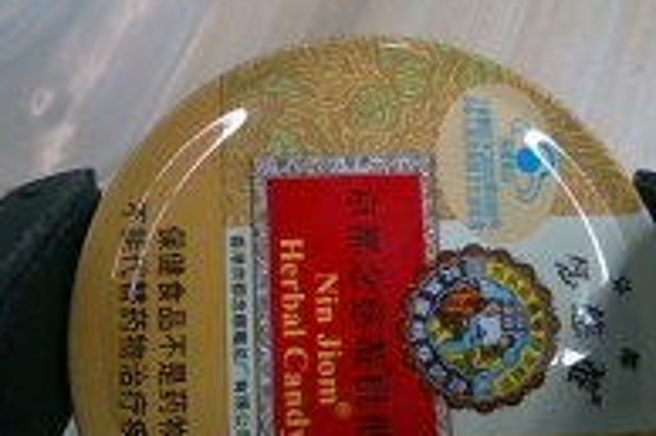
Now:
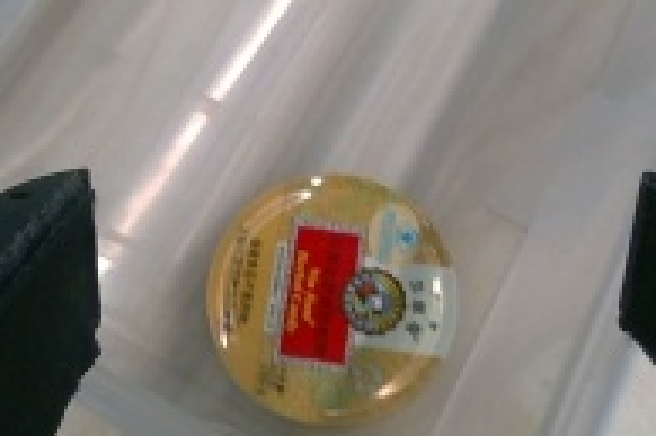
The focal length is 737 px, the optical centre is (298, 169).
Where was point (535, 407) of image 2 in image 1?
hidden
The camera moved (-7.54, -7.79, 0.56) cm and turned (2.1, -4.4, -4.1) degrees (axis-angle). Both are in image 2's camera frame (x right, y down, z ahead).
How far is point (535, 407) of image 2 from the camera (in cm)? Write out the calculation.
Match in image 1: hidden, so can't triangulate
Estimated depth ≈ 22.0 cm
